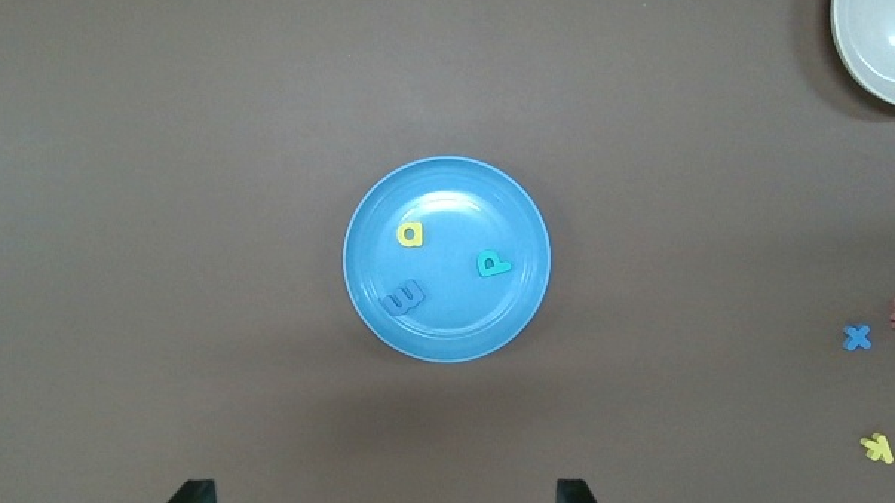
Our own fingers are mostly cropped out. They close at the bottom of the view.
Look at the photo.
[request] How much lateral travel brings the tool tip in line with the blue plate at pixel (447, 252)? I need it in cm.
[reply] Right 3.2 cm
[request] By how much should the gripper move forward to bring its tips level with the blue plate at pixel (447, 252)? I need it in cm.
[reply] 40.7 cm
[request] How far should the fingers shift up or down, in the wrist frame, to be in line with the blue plate at pixel (447, 252)? I need it in cm.
[reply] Up 4.8 cm
